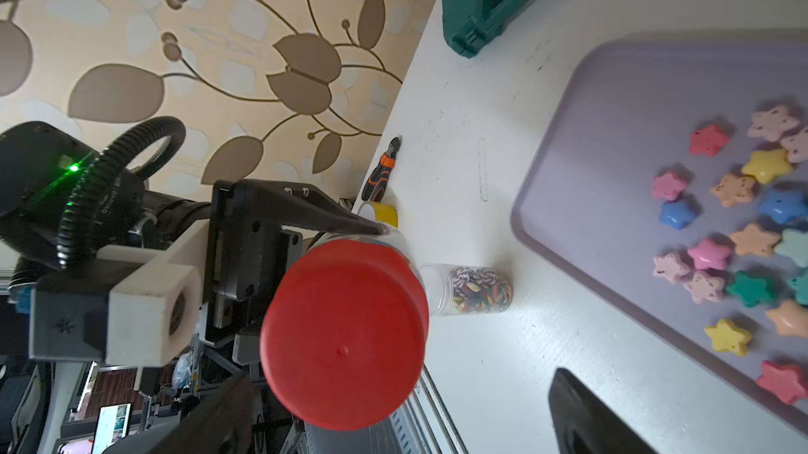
If this photo were printed on thin paper and viewed from the back against a light, which side would the lilac tray seen at (645, 91) be on, left or right?
A: right B: left
Answer:
B
Sorting the image centre and the lilac tray seen at (645, 91) by x descending, which comes first, the centre or the object?
A: the object B: the centre
Answer:
A
